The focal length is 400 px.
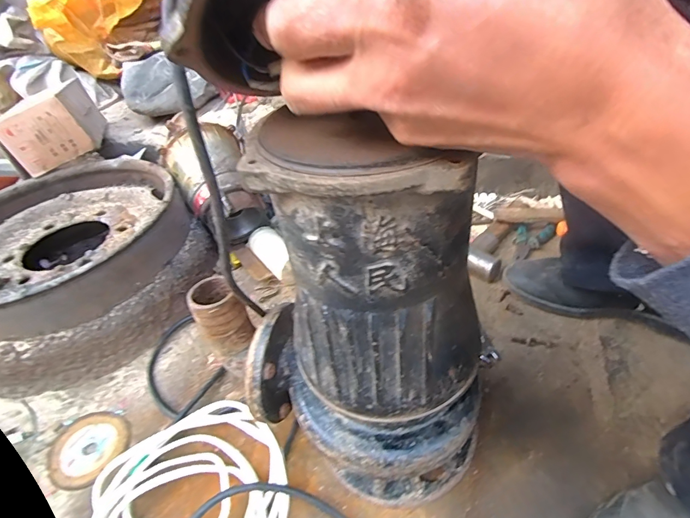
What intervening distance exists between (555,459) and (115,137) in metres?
1.081

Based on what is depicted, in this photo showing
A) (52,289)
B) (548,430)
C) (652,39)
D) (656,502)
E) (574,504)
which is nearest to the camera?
(652,39)

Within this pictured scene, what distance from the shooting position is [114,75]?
1049 mm

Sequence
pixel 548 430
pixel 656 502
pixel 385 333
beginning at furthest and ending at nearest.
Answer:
pixel 548 430 > pixel 656 502 > pixel 385 333

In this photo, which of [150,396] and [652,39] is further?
[150,396]

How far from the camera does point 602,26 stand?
118 millimetres

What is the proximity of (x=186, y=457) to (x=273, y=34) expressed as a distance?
456 millimetres

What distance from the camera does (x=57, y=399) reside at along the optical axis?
1.836 feet

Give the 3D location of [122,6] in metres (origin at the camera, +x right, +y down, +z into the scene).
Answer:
(-0.494, -0.560, 0.882)

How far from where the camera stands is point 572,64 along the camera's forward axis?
12.3 centimetres

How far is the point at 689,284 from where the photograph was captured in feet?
0.459

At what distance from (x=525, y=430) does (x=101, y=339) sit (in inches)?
22.01

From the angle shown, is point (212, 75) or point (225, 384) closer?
point (212, 75)

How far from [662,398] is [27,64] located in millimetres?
1493

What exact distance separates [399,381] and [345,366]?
1.56 inches

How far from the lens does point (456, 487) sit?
40.9 centimetres

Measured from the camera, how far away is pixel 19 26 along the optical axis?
3.370 feet

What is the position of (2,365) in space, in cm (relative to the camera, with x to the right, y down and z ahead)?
(-44.8, 14.0, 51.9)

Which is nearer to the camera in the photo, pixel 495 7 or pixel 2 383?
pixel 495 7

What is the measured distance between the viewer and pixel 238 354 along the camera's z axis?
42.3 centimetres

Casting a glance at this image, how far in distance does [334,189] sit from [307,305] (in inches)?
4.30

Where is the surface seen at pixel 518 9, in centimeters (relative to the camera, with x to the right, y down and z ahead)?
(5.3, -7.6, 12.1)

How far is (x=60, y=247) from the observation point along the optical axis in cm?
84.9
